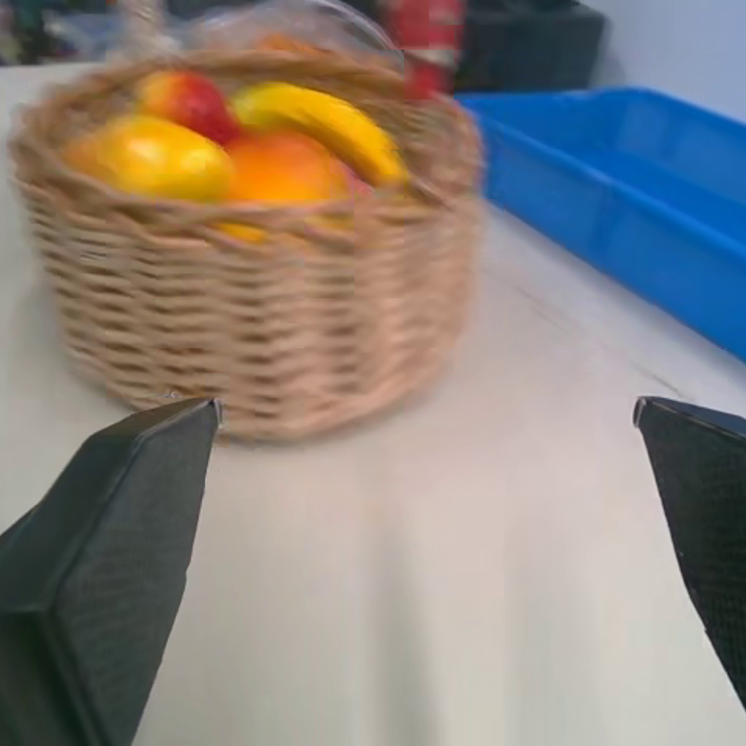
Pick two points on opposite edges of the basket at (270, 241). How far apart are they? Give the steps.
Physical size ≈ 18.2 cm
Endpoints: (15, 169), (469, 298)
Apparent size = √((469 − 15)² + (298 − 169)²) = 472 px
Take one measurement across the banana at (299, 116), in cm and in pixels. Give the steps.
Physical size ≈ 9.7 cm
Endpoints: (243, 91), (401, 161)
Apparent size = √((401 − 243)² + (161 − 91)²) = 173 px
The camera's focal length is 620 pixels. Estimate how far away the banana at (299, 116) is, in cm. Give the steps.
Depth = focal length × physical size ÷ apparent size = 620 × 9.7 ÷ 173 = 34.8 cm
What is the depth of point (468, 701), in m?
0.184
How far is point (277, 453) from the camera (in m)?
0.258
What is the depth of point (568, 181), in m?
0.405
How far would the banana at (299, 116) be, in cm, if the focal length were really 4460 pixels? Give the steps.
Depth = focal length × physical size ÷ apparent size = 4460 × 9.7 ÷ 173 = 250.1 cm
